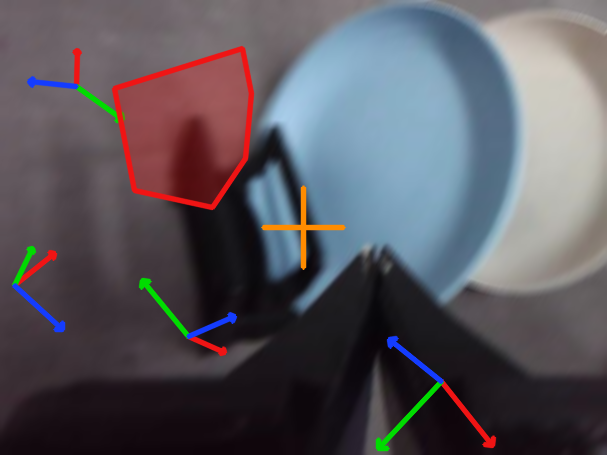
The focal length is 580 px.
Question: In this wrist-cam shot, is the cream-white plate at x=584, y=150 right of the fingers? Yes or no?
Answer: yes

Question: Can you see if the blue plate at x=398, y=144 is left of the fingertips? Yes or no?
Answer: no

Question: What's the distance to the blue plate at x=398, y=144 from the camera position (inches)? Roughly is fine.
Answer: 15 in

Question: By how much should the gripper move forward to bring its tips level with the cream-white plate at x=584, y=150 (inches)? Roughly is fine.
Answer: 10 in

